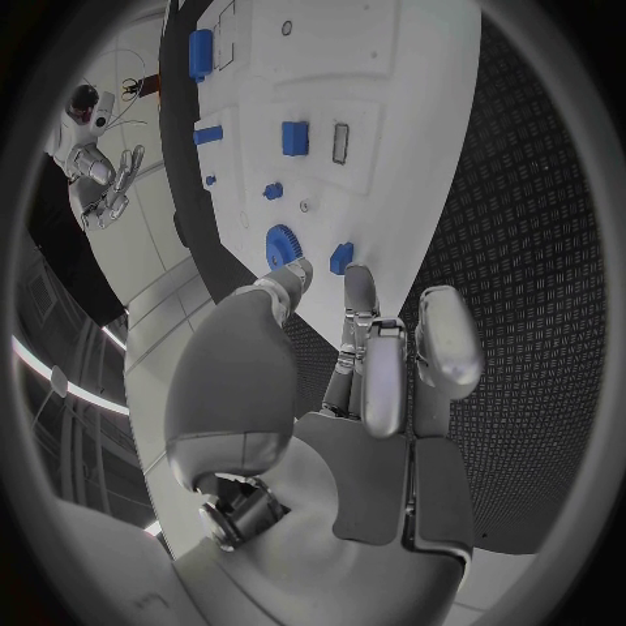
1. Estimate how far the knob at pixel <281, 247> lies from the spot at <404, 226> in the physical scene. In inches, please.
5.0 in
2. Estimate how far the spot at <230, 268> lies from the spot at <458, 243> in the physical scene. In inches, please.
17.5 in
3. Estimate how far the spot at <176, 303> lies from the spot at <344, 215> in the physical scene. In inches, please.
104.0 in
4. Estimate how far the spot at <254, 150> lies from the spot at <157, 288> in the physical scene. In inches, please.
123.5 in
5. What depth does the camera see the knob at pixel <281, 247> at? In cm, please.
18.8 cm
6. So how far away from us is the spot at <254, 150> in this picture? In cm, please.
16.4 cm
